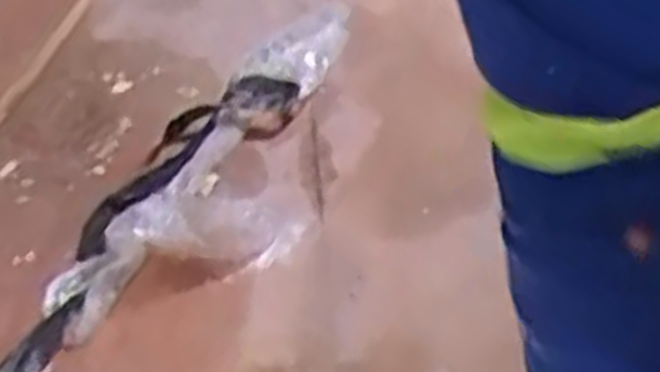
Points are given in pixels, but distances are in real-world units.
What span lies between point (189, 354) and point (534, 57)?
45.4 cm

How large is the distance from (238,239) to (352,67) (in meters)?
0.251

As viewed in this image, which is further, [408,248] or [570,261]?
[408,248]

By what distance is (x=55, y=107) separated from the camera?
1.001 meters

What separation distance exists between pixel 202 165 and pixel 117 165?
0.084 metres

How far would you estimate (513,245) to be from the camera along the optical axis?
0.441 meters

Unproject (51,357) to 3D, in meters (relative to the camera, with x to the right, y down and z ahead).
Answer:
(-0.208, 0.129, 0.747)

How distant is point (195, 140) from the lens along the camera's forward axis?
0.921 m

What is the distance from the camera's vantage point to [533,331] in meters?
0.419

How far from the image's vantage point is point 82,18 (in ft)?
3.643

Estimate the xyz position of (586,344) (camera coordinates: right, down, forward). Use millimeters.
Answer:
(105, 65, 399)

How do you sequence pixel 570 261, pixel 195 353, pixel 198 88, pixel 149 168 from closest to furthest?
1. pixel 570 261
2. pixel 195 353
3. pixel 149 168
4. pixel 198 88

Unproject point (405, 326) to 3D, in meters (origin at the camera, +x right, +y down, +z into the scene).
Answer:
(0.057, 0.107, 0.743)

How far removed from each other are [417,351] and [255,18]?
0.501 m

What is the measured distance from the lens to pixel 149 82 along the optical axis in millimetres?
1021

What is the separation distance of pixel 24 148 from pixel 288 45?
10.86 inches

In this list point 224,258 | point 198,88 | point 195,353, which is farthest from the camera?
point 198,88

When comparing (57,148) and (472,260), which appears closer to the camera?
(472,260)

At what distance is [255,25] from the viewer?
3.577 ft

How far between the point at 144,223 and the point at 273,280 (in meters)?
0.111

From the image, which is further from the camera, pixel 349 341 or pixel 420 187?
pixel 420 187

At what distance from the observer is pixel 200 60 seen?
3.340 feet

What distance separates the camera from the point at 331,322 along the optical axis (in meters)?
0.755
